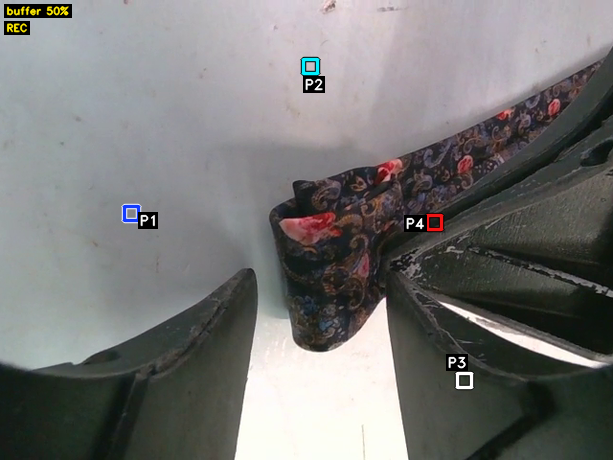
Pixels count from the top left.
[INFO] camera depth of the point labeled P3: 6.6 cm.
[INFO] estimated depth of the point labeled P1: 13.0 cm.
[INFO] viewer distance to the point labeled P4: 14.9 cm.
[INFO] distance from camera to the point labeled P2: 15.7 cm.
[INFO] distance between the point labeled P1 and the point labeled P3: 10.7 cm.
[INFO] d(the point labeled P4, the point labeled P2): 7.5 cm.
